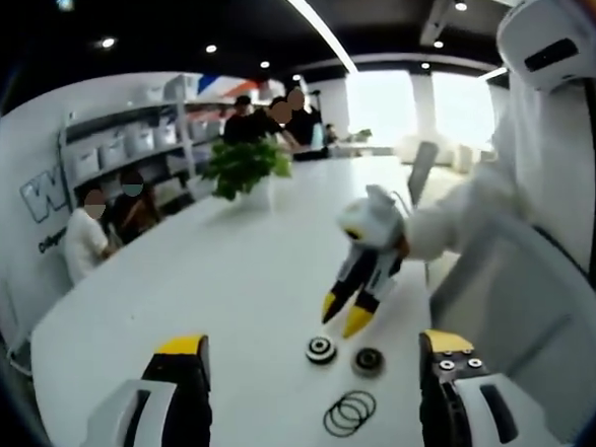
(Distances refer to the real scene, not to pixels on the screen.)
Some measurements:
Q1. how far is it the spot at column 455, row 337 to the spot at column 303, row 305
A1. Approximately 29.9 cm

Q2. Quick one: depth of the spot at column 378, row 235?
A2. Approximately 25.4 cm

Q3. Less than 4.5 cm from the camera: is that where the spot at column 455, row 337 is?
A3. No

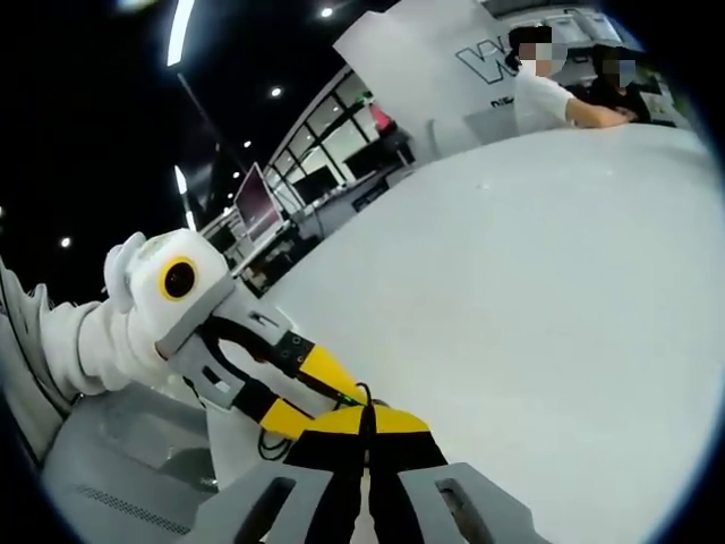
Q4. how far is it the spot at column 265, row 343 to the spot at column 401, row 104
A4. Approximately 253.7 cm

Q5. Quick one: depth of the spot at column 401, row 104?
A5. Approximately 183.7 cm

Q6. Less than 50 cm from the camera: is that where the spot at column 389, row 326 is?
A6. Yes

